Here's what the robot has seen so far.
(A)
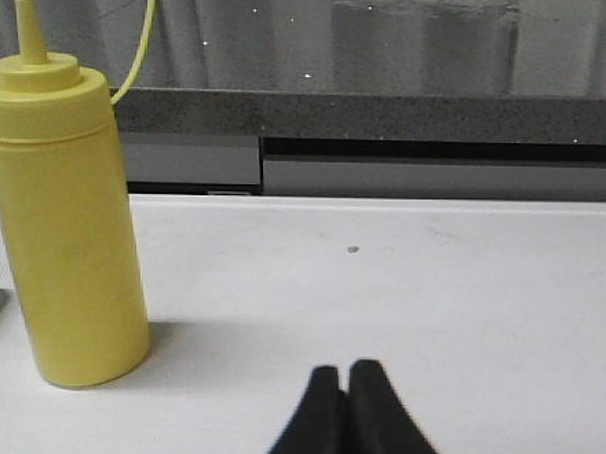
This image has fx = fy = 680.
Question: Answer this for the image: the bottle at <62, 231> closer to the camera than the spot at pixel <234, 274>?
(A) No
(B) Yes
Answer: (B)

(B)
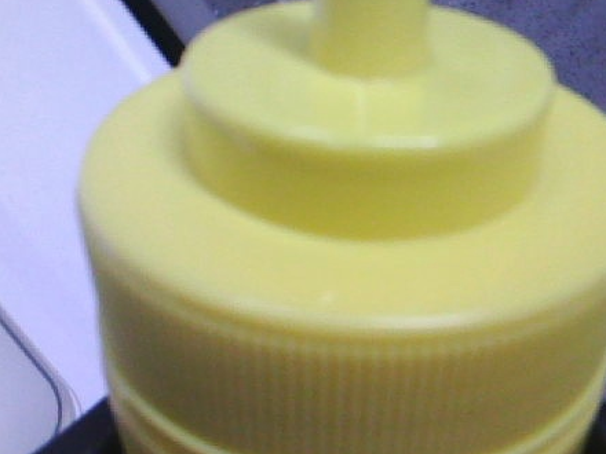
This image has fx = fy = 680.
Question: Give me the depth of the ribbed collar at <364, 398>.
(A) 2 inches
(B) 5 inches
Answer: (A)

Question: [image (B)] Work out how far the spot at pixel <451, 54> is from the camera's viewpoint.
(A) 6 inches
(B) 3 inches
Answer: (B)

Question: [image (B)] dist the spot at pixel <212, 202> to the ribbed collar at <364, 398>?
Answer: 1 inch

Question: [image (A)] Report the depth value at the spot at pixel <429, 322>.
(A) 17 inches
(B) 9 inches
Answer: (A)

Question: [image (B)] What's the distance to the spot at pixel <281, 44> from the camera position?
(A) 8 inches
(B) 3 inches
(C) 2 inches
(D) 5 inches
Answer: (B)

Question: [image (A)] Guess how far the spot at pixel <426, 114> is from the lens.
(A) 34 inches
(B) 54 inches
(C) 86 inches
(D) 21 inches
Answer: (D)

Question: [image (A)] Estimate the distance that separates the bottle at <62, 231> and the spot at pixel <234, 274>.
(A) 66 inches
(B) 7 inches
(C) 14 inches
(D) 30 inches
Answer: (B)

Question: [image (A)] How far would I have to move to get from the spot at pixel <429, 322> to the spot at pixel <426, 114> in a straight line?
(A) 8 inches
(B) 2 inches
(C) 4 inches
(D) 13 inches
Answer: (A)

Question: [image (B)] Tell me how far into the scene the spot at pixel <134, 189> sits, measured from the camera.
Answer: 3 inches

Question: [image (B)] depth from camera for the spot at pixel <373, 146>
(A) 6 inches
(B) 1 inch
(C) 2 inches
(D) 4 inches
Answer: (C)

